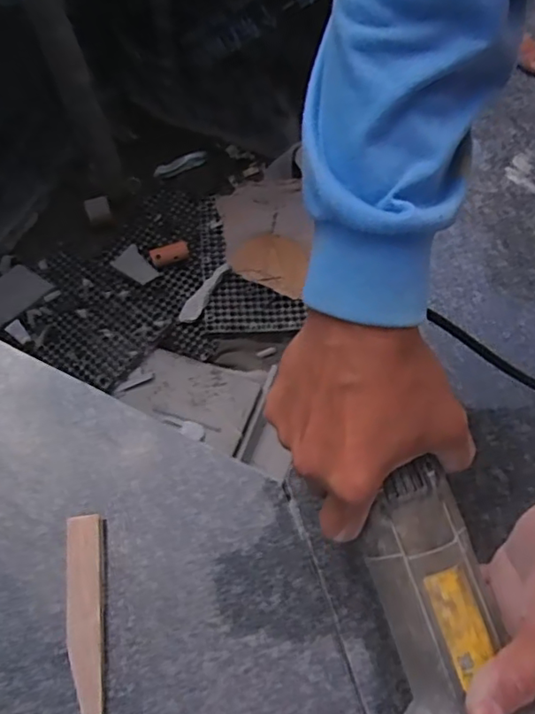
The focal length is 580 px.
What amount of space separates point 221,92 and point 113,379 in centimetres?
96.7

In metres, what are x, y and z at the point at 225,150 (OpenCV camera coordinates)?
(-0.146, -0.709, 1.948)

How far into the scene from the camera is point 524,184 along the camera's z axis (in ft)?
1.73

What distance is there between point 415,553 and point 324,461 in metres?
0.07

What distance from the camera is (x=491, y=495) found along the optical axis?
1.365 feet

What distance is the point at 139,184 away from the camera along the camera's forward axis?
6.309 feet

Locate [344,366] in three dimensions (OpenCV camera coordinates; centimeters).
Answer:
(3.8, 0.4, 29.0)

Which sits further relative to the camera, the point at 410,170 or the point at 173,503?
the point at 173,503

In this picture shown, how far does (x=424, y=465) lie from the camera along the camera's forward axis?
323 mm

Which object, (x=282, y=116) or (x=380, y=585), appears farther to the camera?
(x=282, y=116)

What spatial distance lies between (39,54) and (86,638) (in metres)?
1.62

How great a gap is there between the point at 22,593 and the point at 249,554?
0.15 m

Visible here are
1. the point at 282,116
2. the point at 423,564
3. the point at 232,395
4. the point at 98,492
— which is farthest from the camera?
the point at 282,116

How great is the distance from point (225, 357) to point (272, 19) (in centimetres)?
89.9

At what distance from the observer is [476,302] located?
1.575 ft

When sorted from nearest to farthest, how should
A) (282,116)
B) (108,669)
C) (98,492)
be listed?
1. (108,669)
2. (98,492)
3. (282,116)

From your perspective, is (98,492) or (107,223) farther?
(107,223)

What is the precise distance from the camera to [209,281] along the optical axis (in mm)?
1725

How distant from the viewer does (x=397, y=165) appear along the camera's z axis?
0.846 ft

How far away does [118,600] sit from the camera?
15.26 inches

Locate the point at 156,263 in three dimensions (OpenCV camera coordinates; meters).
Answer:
(-0.347, -0.292, 1.772)

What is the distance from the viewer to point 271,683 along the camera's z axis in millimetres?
370

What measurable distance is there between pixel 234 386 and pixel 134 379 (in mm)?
275
